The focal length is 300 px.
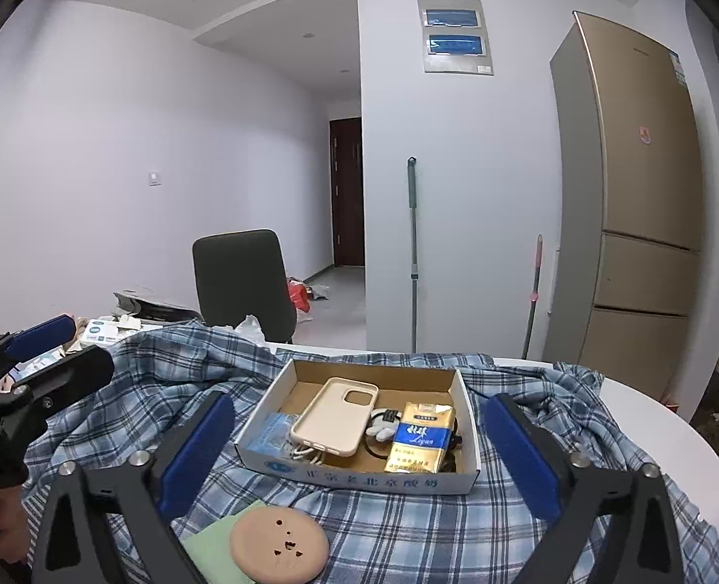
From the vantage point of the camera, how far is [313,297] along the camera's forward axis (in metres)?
3.187

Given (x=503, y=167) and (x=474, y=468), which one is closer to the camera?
(x=474, y=468)

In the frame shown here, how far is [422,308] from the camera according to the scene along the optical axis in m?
1.468

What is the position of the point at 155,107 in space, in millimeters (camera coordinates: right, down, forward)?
(-1288, -1204, 1326)

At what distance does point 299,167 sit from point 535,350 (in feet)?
10.131

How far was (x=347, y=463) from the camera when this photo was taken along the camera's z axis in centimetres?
28.7

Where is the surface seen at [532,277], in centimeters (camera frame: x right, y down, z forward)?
(81.6, -7.9, 126.6)

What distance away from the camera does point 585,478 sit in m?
0.050

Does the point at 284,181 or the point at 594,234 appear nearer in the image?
the point at 594,234

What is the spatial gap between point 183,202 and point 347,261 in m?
2.874

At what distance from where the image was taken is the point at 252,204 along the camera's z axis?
2541mm

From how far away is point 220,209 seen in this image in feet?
7.053

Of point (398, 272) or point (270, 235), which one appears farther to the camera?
point (398, 272)

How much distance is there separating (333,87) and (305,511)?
158.76 inches

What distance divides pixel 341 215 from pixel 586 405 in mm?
4208

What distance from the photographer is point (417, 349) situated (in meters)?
1.525

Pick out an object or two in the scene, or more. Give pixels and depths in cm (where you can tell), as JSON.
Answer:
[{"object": "white round table", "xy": [673, 436]}, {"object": "white cable", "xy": [304, 452]}, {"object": "blue packet", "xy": [273, 436], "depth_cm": 28.3}, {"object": "folded green cloth", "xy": [216, 559]}, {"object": "open cardboard box", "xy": [457, 387], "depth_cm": 37.0}, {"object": "beige phone case", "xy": [334, 417], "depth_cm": 33.8}]

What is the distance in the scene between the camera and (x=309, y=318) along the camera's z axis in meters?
2.728
